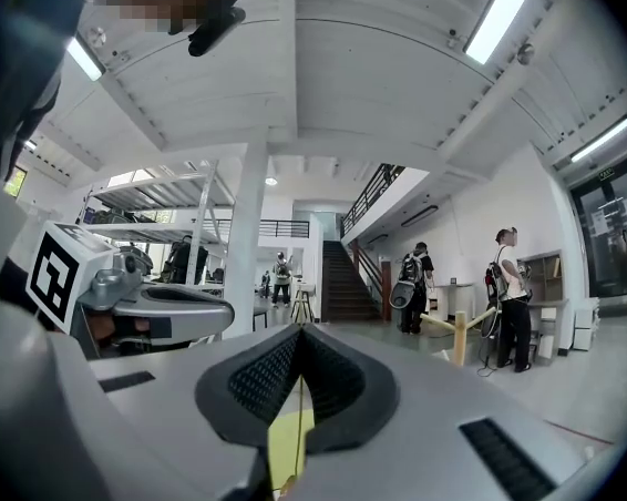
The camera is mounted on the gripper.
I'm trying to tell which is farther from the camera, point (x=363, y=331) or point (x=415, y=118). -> point (x=363, y=331)
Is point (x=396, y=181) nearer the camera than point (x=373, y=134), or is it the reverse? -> point (x=373, y=134)
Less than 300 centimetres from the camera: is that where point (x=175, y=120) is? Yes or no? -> yes
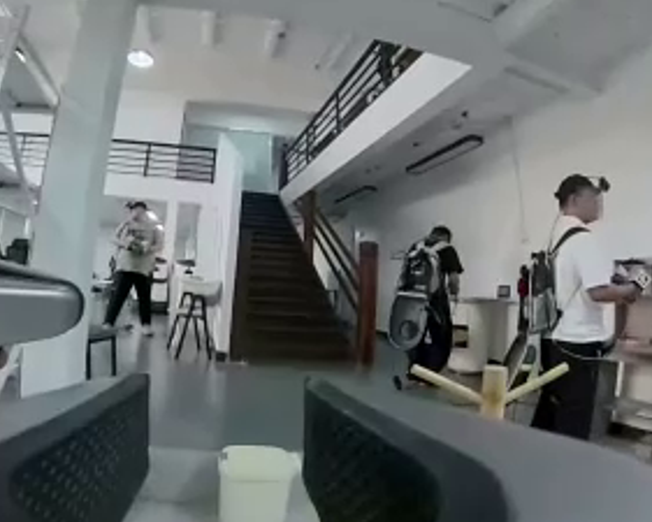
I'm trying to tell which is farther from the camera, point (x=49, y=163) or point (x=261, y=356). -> point (x=261, y=356)
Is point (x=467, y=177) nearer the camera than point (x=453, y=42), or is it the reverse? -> point (x=453, y=42)
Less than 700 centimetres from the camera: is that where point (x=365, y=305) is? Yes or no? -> yes
